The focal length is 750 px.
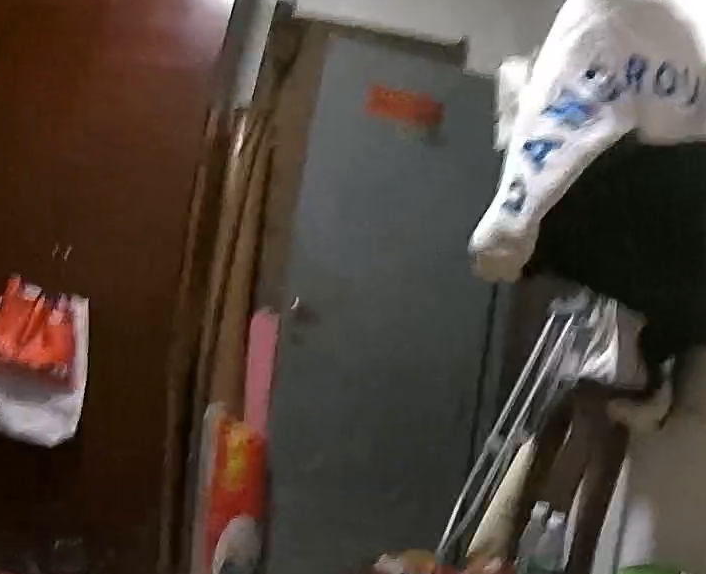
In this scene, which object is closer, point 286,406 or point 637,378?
point 637,378

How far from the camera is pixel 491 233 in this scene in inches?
46.74

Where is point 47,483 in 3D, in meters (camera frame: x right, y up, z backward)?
(-0.989, -0.565, -2.176)

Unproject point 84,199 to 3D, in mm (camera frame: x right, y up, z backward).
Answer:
(-851, 302, -2255)

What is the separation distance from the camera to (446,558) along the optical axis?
1.797 meters

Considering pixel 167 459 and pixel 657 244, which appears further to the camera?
pixel 167 459

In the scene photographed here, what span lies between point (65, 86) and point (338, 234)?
43.31 inches

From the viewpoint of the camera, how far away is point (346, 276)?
104.97 inches

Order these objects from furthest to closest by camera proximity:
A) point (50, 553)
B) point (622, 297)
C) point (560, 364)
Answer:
point (50, 553) > point (560, 364) > point (622, 297)

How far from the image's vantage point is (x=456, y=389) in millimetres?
2698

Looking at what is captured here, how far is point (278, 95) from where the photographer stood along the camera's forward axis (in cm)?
285.3

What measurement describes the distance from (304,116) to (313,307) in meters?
0.713

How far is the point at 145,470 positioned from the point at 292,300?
2.580 feet

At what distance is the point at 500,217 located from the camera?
118.0 cm

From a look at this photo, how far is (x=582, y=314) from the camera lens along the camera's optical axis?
5.676 ft

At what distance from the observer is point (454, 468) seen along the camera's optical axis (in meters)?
2.661

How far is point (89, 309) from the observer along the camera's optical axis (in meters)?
2.237

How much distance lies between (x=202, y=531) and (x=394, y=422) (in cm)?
78.7

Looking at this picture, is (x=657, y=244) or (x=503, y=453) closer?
(x=657, y=244)

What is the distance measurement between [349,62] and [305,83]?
192mm

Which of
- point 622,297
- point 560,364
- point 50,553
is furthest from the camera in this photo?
point 50,553

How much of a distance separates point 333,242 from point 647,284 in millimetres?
1575

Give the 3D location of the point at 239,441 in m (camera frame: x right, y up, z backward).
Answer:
(-0.389, -0.505, -2.463)
